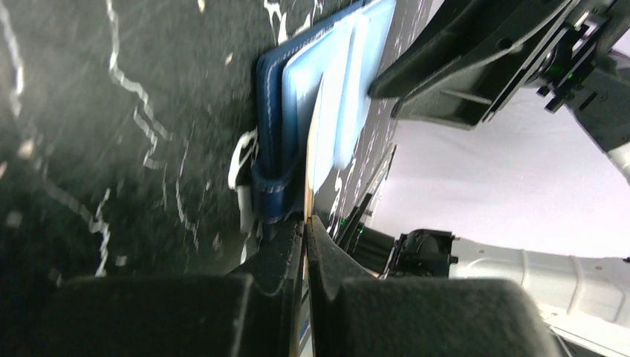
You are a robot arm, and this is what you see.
point (169, 105) to point (412, 53) dist (metres) = 0.195
point (475, 256)/point (309, 121) farther from lens = point (475, 256)
point (412, 53) or point (611, 152) in front = point (412, 53)
